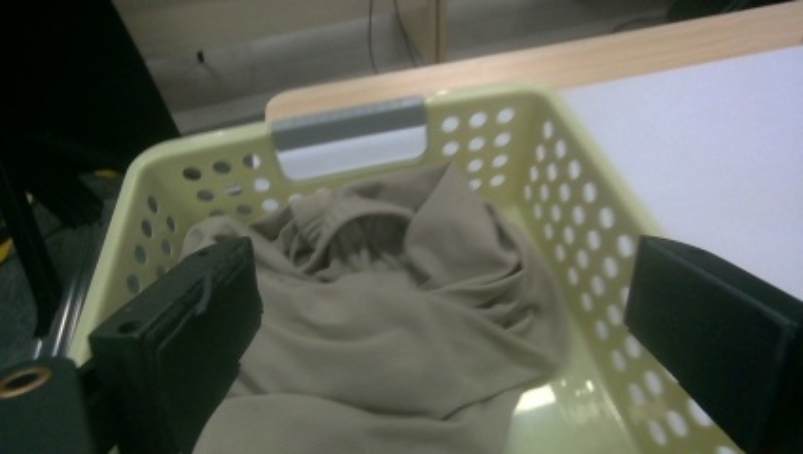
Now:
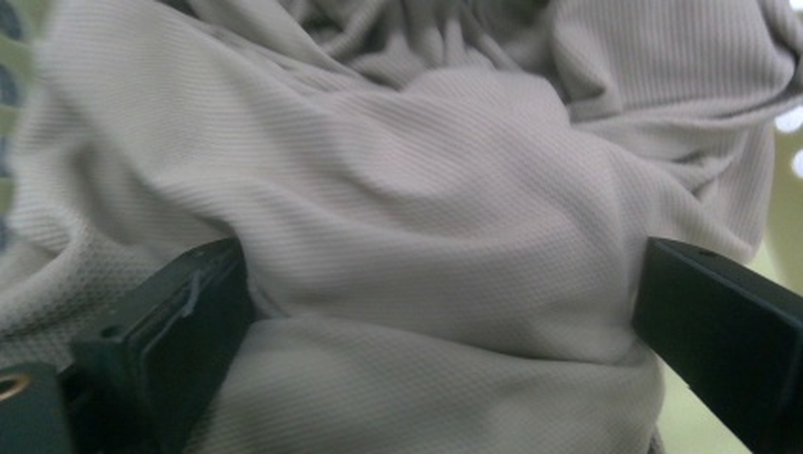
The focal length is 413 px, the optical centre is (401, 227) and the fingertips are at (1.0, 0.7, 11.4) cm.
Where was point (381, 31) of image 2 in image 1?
[328, 258]
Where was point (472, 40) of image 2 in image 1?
[378, 256]
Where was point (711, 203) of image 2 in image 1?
[515, 330]
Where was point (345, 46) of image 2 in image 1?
[309, 266]
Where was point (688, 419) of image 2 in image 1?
out of view
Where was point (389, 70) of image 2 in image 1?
[330, 275]
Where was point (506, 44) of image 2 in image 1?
[396, 256]
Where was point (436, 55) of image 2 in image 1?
[356, 266]
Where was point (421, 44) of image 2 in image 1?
[348, 262]
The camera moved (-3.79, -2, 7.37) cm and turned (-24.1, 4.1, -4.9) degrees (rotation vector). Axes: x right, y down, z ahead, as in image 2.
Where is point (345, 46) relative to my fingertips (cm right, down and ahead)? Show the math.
Same point in image 1: (309, 266)
Lens distortion: small
Corrected for the turn = (309, 266) rotated by (24.1, -4.1, 4.9) degrees = (276, 76)
Disparity in x = 276 - 345 = -69 px
Pixels from centre = 276 - 401 = -125 px
Depth = (focal length × move right - pixels from centre × move ahead) / disparity = (413 × (-3.79) - (-125) × 7.37) / (-69) = (-1565.27 - (-921.25)) / (-69) = -644.02 / (-69) = 9.3 cm
Right of the camera = (x - centre x) × depth / focal length = (345 - 401) × 9.3 / 413 = -1.3 cm
Down from the camera = (y - centre y) × depth / focal length = (46 - 227) × 9.3 / 413 = -4.1 cm
From the fingertips = (right, down, depth) - fingertips = (-1.3, -4.1, 9.3) - (1.0, 0.7, 11.4) = (-2.3, -4.8, -2.1) cm
Between the fingers? no
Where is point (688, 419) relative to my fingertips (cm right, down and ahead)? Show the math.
Same point in image 1: out of view, so can't triangulate
Depth by eye ≈ 11.7 cm
Right of the camera = (x - centre x) × depth / focal length = (688 - 401) × 11.7 / 413 = 8.1 cm
Down from the camera = (y - centre y) × depth / focal length = (419 - 227) × 11.7 / 413 = 5.4 cm
From the fingertips = (right, down, depth) - fingertips = (8.1, 5.4, 11.7) - (1.0, 0.7, 11.4) = (7.1, 4.7, 0.3) cm
Between the fingers? no
